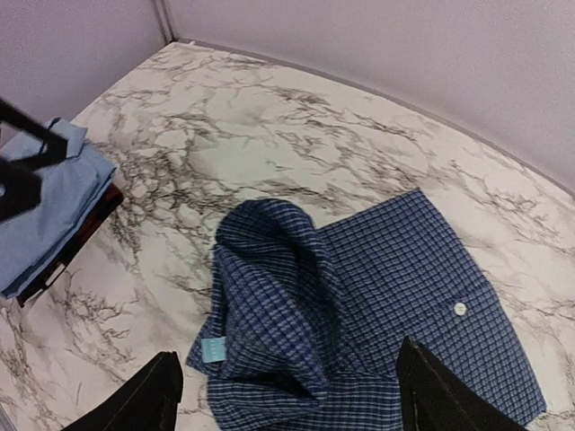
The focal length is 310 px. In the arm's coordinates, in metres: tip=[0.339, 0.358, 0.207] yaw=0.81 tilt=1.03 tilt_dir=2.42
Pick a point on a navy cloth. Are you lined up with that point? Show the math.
Navy cloth: at (316, 307)
Where the gripper would land if lowered vertically: (293, 381)
Offset right in the picture: about 0.021 m
Offset up in the picture: about 0.069 m
Picture right, in the arm's axes = (cos(yaw), sin(yaw)) = (cos(0.81), sin(0.81)) = (0.689, 0.724)
Picture up, in the arm's axes = (-sin(yaw), cos(yaw)) = (-0.724, 0.689)
Move = offset right * picture right + offset up * picture up = 0.021 * (0.689, 0.724) + 0.069 * (-0.724, 0.689) = (-0.035, 0.063) m
Goal = tip + move = (0.339, 0.358) + (-0.035, 0.063) = (0.304, 0.421) m
Length of the move = sqrt((-0.035)^2 + 0.063^2) = 0.072 m
Lined up (within 0.02 m)? 0.072 >= 0.02, so no
